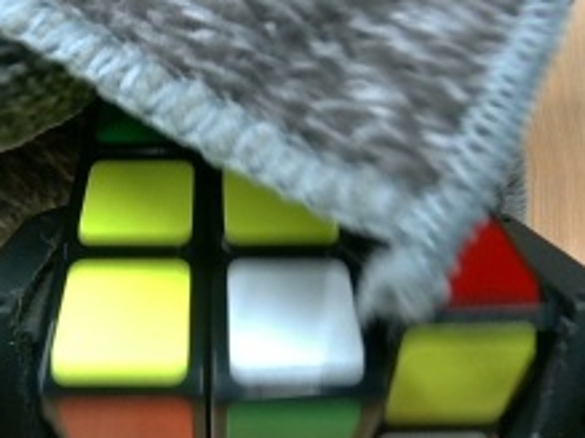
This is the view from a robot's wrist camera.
estimated depth of the spot at pixel column 207, row 196: 8.7 cm.
estimated depth of the spot at pixel column 217, row 231: 8.2 cm.
estimated depth of the spot at pixel column 516, row 340: 7.5 cm.
estimated depth of the spot at pixel column 166, row 364: 6.7 cm.
estimated depth of the spot at pixel column 490, row 356: 7.6 cm.
estimated depth of the spot at pixel column 564, row 415: 8.0 cm.
the spot at pixel column 396, row 359 depth value: 7.3 cm.
straight-line distance the spot at pixel column 516, row 340 to the spot at pixel column 396, row 359: 1.6 cm.
